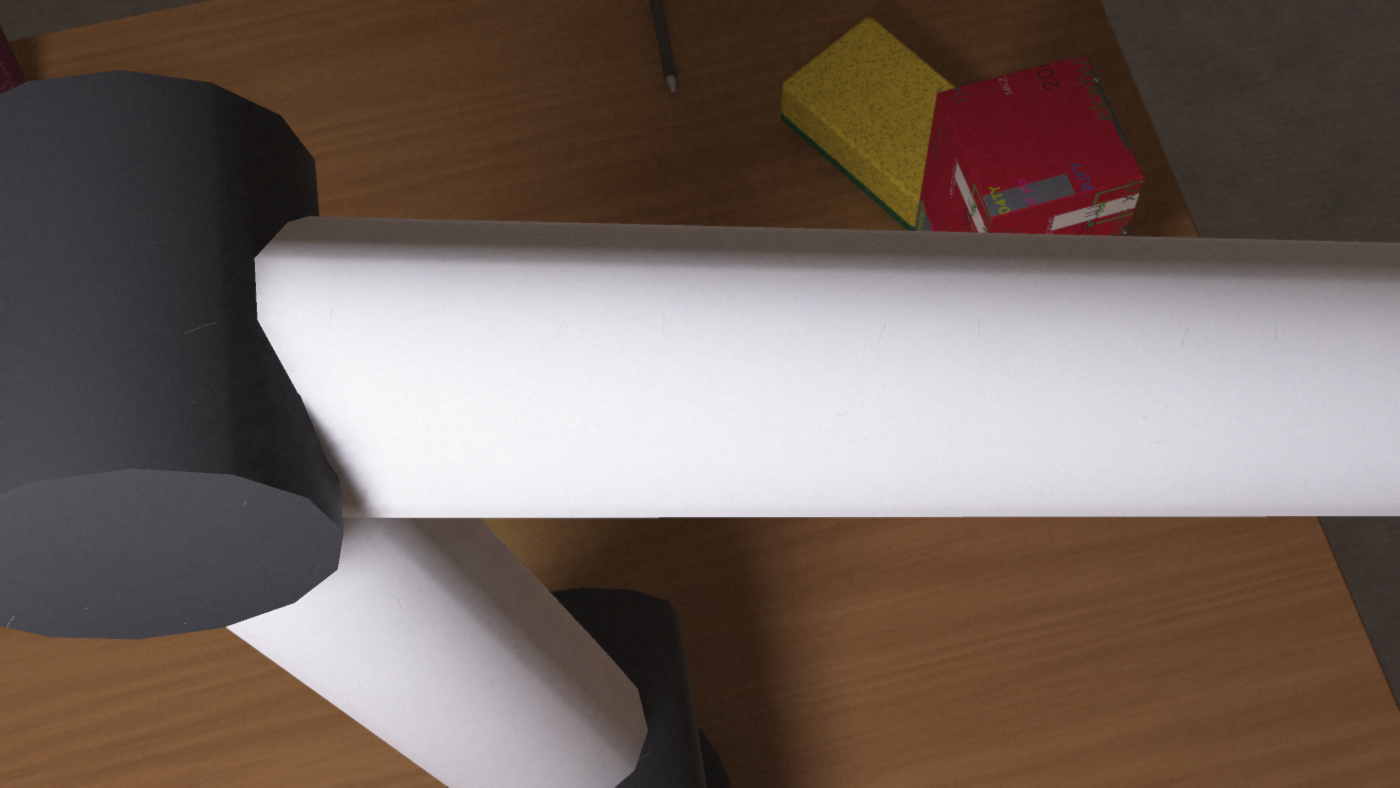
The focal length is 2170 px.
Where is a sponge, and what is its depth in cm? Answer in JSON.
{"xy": [869, 114], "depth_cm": 118.5}
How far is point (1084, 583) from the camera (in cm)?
109.6
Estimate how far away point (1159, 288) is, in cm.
59.6
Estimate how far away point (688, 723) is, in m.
0.912
